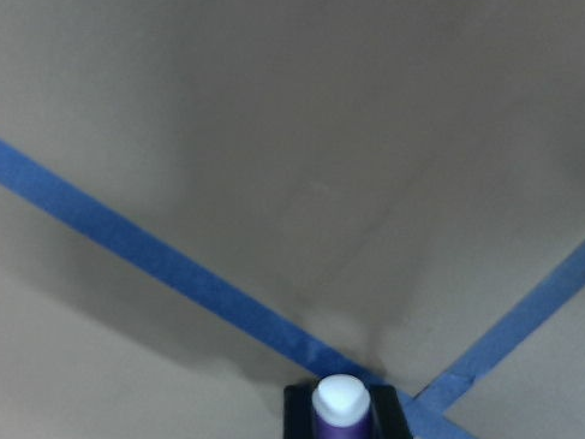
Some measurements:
[request] Depth ordering question: the point at 393,36 in front of the point at 484,405 relative to the camera? True or false?
[reply] true
[request] What is the Euclidean distance between the point at 484,405 and the point at 399,209?
[reply] about 7.1 centimetres
[request] How much distance separates the camera from the point at 189,137?
[reply] about 14.7 centimetres
[request] The point at 139,434 farther than the point at 399,209 by?
[reply] about 3.1 centimetres
[request] Could you estimate how far the point at 0,193 is from the camera?
[reply] about 15.6 centimetres
[request] In this picture, how far from the camera is the point at 316,294?
[reply] about 16.2 centimetres
